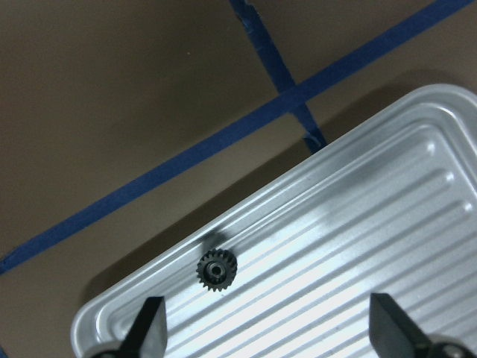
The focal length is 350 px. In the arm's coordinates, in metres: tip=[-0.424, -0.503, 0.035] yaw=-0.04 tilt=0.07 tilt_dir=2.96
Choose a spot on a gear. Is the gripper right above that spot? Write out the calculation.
Gear: at (216, 270)
Spot straight below the gripper: (265, 272)
Gap right in the picture ≈ -0.027 m
Gap up in the picture ≈ 0.005 m
Picture right, in the arm's axes = (cos(yaw), sin(yaw)) = (cos(-0.04), sin(-0.04)) = (0.999, -0.040)
Picture up, in the arm's axes = (-sin(yaw), cos(yaw)) = (0.040, 0.999)
Move = gap right · picture right + gap up · picture up = -0.027 · (0.999, -0.040) + 0.005 · (0.040, 0.999) = (-0.027, 0.006) m
Target = tip + move = (-0.424, -0.503) + (-0.027, 0.006) = (-0.451, -0.497) m
Length of the move = √((-0.027)² + 0.006²) = 0.028 m
Lined up (within 0.02 m)? 0.028 ≥ 0.02, so no
